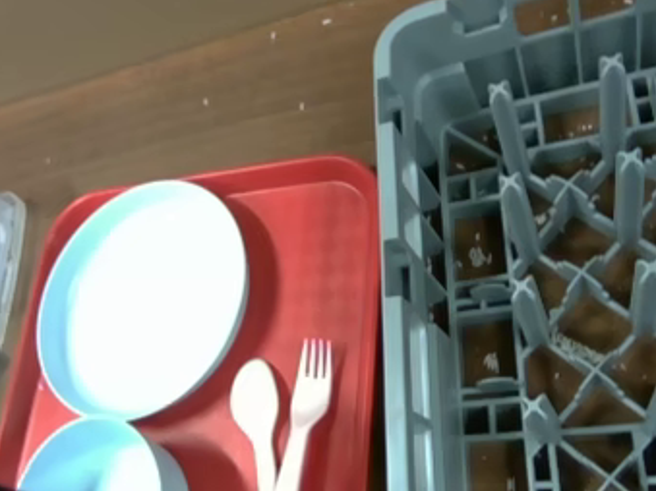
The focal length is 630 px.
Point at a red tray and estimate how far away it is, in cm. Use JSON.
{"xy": [304, 203], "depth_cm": 44.1}
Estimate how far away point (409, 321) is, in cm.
29.9
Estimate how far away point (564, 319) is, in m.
0.341
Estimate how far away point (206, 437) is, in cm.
41.4
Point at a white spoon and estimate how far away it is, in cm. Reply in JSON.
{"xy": [252, 399], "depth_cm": 40.2}
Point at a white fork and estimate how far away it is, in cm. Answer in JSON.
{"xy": [312, 385], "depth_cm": 38.8}
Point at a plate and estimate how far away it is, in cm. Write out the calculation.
Pixel: (149, 281)
Endpoints: (53, 391), (231, 214)
Apparent size = √((231 - 53)² + (391 - 214)²) = 251 px
True size ≈ 18.4 cm
Depth = focal length × true size / apparent size = 630 × 18.4 / 251 = 46.2 cm
